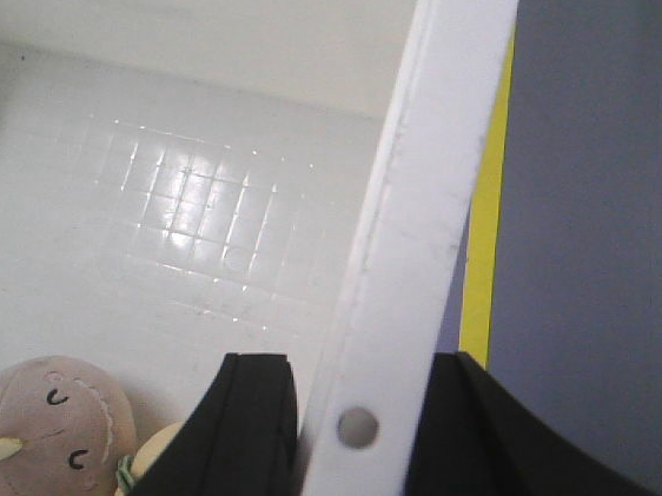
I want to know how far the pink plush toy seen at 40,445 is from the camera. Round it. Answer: Approximately 28 cm
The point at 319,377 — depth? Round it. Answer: Approximately 8 cm
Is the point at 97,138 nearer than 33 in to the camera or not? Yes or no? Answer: Yes
